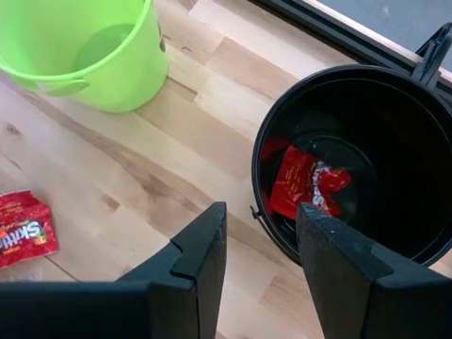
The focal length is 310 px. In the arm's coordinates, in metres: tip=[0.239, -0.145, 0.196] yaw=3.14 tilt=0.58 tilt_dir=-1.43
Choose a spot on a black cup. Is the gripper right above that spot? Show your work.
Black cup: pixel (430, 161)
Spot straight below the gripper: (270, 225)
Error right in the picture ≈ 0.125 m
Error up in the picture ≈ 0.049 m
Picture right, in the arm's axes = (cos(yaw), sin(yaw)) = (cos(3.14), sin(3.14)) = (-1.000, 0.002)
Picture up, in the arm's axes = (-sin(yaw), cos(yaw)) = (-0.002, -1.000)
Move = error right × picture right + error up × picture up = 0.125 × (-1.000, 0.002) + 0.049 × (-0.002, -1.000) = (-0.125, -0.049) m
Target = tip + move = (0.239, -0.145) + (-0.125, -0.049) = (0.114, -0.194) m
Distance to move = √((-0.125)² + (-0.049)²) = 0.134 m
Lined up (within 0.02 m)? 0.134 ≥ 0.02, so no
